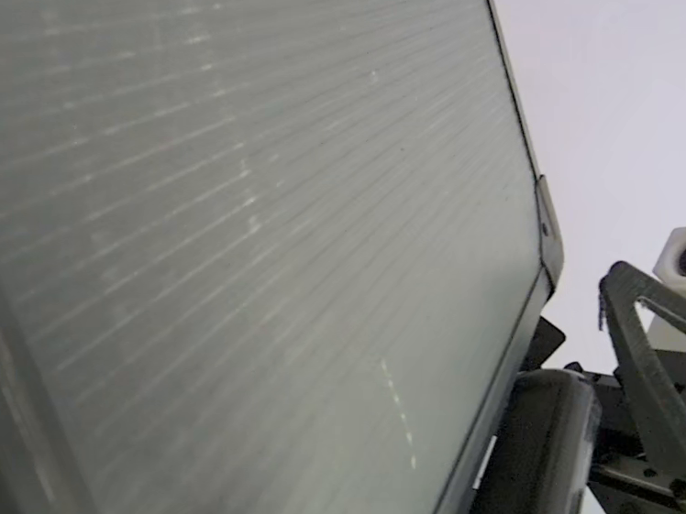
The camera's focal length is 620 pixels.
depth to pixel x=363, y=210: 16 centimetres
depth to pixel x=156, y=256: 9 centimetres
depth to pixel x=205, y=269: 10 centimetres
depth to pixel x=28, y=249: 7 centimetres
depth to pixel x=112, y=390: 8 centimetres
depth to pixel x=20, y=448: 7 centimetres
